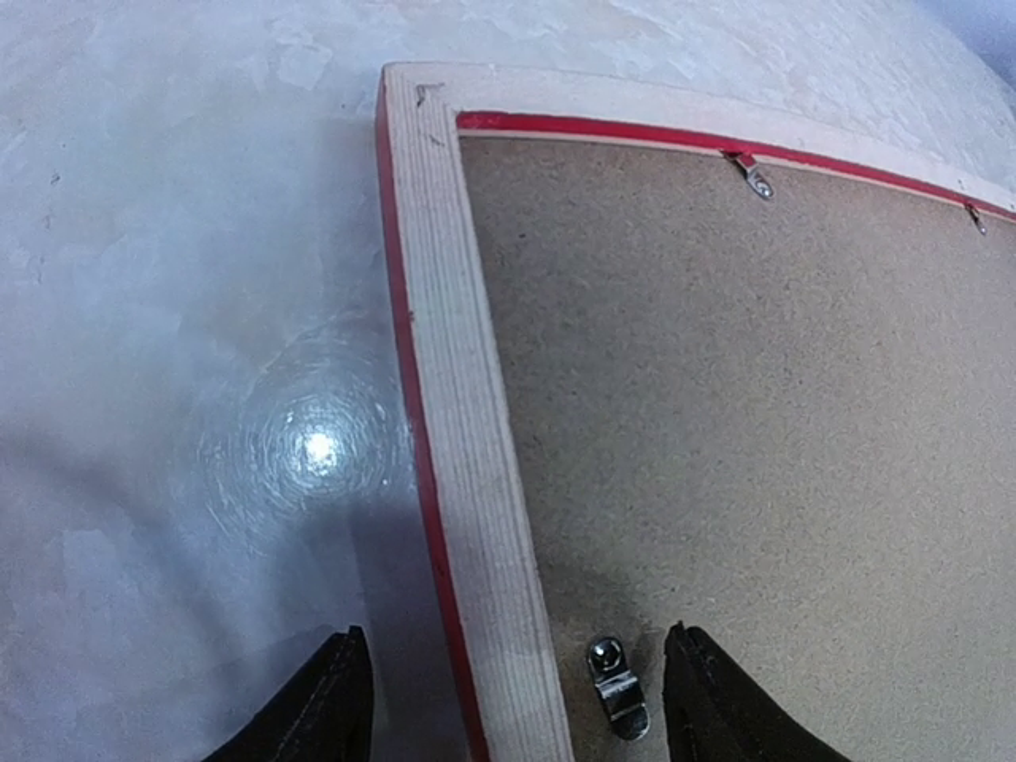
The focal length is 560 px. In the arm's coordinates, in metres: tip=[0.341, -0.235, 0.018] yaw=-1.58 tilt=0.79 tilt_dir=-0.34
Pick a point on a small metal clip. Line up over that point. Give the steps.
Small metal clip: pixel (623, 699)
Where the gripper would land: (516, 659)
Gap right in the image ≈ 0.022 m
Gap up in the image ≈ -0.011 m
Image right, in the arm's axes = (cos(yaw), sin(yaw)) = (cos(-1.58), sin(-1.58)) = (-0.009, -1.000)
Image up, in the arm's axes = (-sin(yaw), cos(yaw)) = (1.000, -0.009)
Move = gap right × image right + gap up × image up = 0.022 × (-0.009, -1.000) + (-0.011) × (1.000, -0.009) = (-0.011, -0.022) m
New position = tip + move = (0.341, -0.235) + (-0.011, -0.022) = (0.330, -0.257) m
Length of the move = √((-0.011)² + (-0.022)²) = 0.025 m
Lined up already (within 0.02 m)? 0.025 ≥ 0.02, so no
